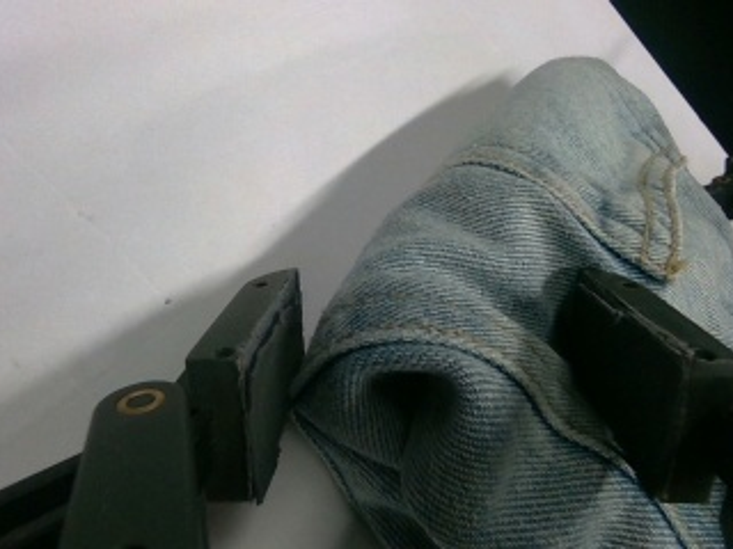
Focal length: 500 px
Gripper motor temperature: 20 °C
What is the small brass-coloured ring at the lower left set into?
A black part of the gripper

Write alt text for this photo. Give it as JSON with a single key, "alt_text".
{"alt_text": "Two black gripper fingers on either side of crumpled blue denim on a white surface."}

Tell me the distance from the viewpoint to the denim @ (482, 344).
~68 millimeters

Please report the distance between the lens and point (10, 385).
~81 millimeters

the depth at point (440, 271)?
~76 millimeters

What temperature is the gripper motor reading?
The gripper motor is reading 20 °C.

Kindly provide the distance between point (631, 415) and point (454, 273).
~33 millimeters

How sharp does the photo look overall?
Slightly soft and grainy

